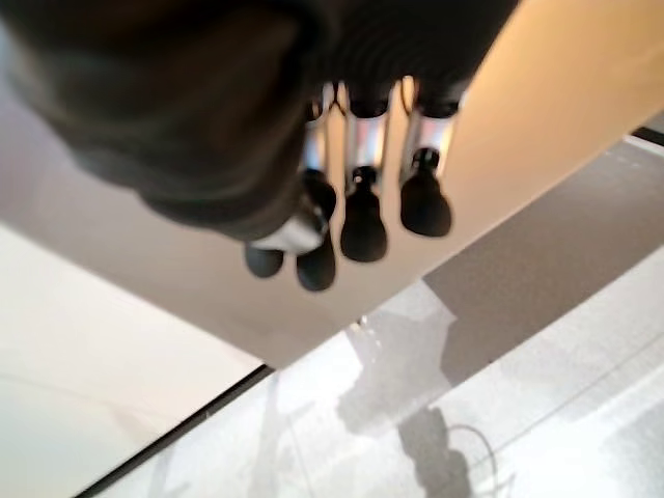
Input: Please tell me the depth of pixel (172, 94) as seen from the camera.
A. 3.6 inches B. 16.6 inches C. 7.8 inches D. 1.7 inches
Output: D
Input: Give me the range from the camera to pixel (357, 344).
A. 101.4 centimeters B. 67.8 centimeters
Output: B
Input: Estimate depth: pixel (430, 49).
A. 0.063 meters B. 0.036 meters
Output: A
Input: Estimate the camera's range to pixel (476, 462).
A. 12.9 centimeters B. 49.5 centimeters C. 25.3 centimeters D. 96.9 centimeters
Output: B
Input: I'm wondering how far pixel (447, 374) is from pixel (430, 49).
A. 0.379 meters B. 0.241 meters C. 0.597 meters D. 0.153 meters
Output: C
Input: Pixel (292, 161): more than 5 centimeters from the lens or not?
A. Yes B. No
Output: A
